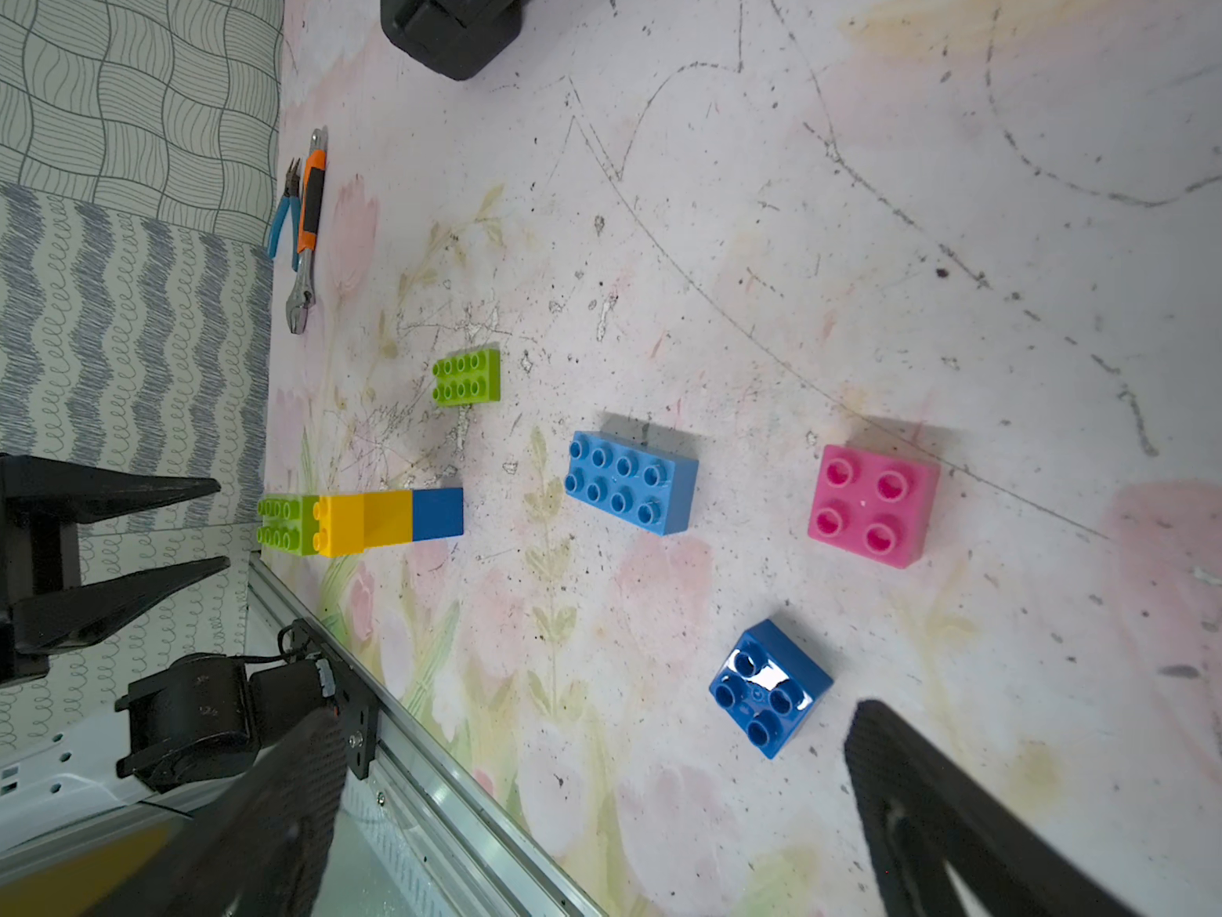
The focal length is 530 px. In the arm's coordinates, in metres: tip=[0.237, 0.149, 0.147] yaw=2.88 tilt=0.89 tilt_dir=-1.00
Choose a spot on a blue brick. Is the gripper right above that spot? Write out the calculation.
Blue brick: at (771, 686)
Where the gripper would land: (843, 608)
Error right in the image ≈ -0.022 m
Error up in the image ≈ -0.028 m
Image right, in the arm's axes = (cos(yaw), sin(yaw)) = (cos(2.88), sin(2.88)) = (-0.966, 0.259)
Image up, in the arm's axes = (-sin(yaw), cos(yaw)) = (-0.259, -0.966)
Move = error right · image right + error up · image up = -0.022 · (-0.966, 0.259) + (-0.028) · (-0.259, -0.966) = (0.029, 0.021) m
New position = tip + move = (0.237, 0.149) + (0.029, 0.021) = (0.266, 0.170) m
Distance to move = √(0.029² + 0.021²) = 0.036 m
Lined up (within 0.02 m)? 0.036 ≥ 0.02, so no
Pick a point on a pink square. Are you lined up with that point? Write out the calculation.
Pink square: at (875, 494)
Where the gripper would land: (843, 608)
Error right in the image ≈ 0.017 m
Error up in the image ≈ 0.041 m
Image right, in the arm's axes = (cos(yaw), sin(yaw)) = (cos(2.88), sin(2.88)) = (-0.966, 0.259)
Image up, in the arm's axes = (-sin(yaw), cos(yaw)) = (-0.259, -0.966)
Move = error right · image right + error up · image up = 0.017 · (-0.966, 0.259) + 0.041 · (-0.259, -0.966) = (-0.027, -0.035) m
New position = tip + move = (0.237, 0.149) + (-0.027, -0.035) = (0.210, 0.114) m
Distance to move = √((-0.027)² + (-0.035)²) = 0.044 m
Lined up (within 0.02 m)? 0.044 ≥ 0.02, so no
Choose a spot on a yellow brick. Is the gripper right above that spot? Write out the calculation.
Yellow brick: at (338, 510)
Where the gripper would land: (843, 608)
Error right in the image ≈ -0.242 m
Error up in the image ≈ 0.027 m
Image right, in the arm's axes = (cos(yaw), sin(yaw)) = (cos(2.88), sin(2.88)) = (-0.966, 0.259)
Image up, in the arm's axes = (-sin(yaw), cos(yaw)) = (-0.259, -0.966)
Move = error right · image right + error up · image up = -0.242 · (-0.966, 0.259) + 0.027 · (-0.259, -0.966) = (0.227, -0.089) m
New position = tip + move = (0.237, 0.149) + (0.227, -0.089) = (0.464, 0.060) m
Distance to move = √(0.227² + (-0.089)²) = 0.244 m
Lined up (within 0.02 m)? 0.244 ≥ 0.02, so no
